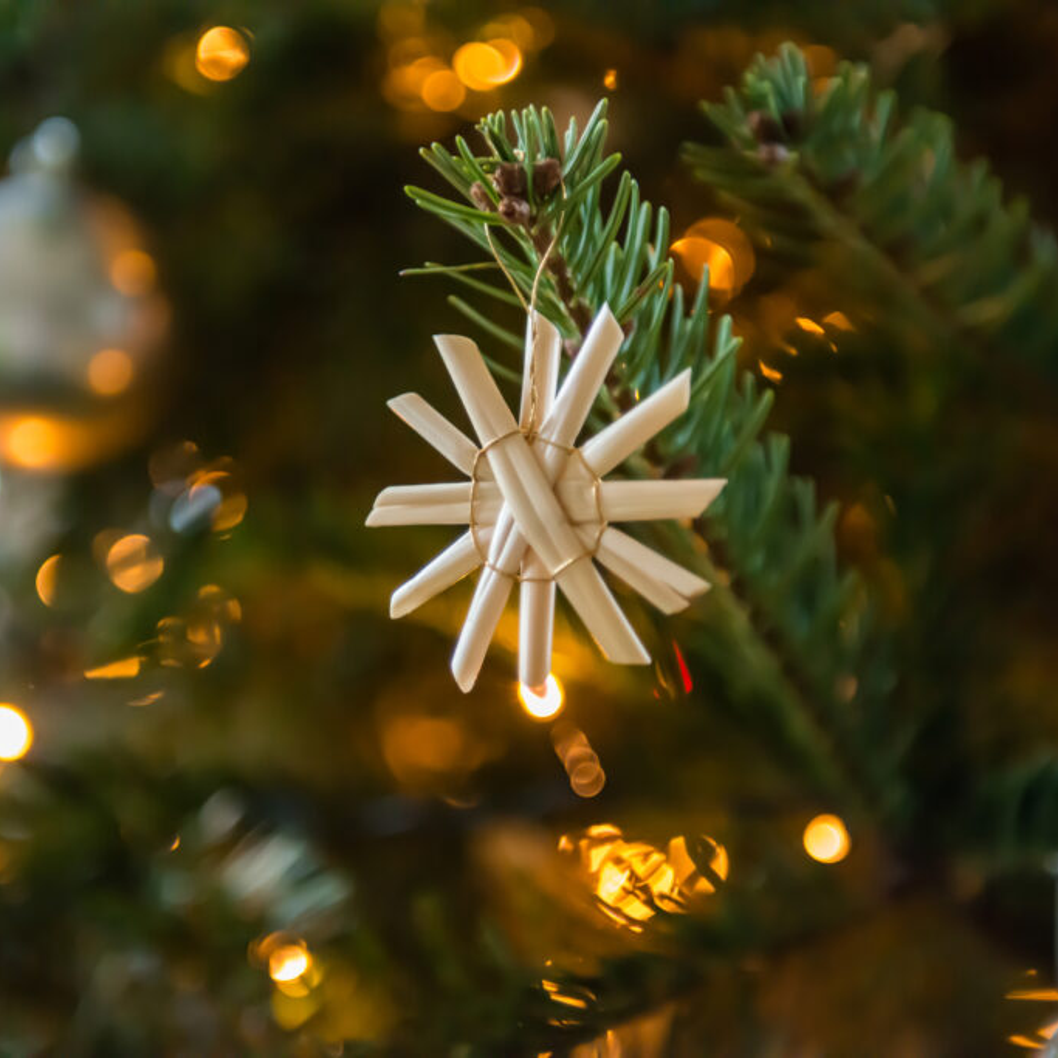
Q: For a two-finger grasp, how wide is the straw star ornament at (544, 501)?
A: ~5.0 cm
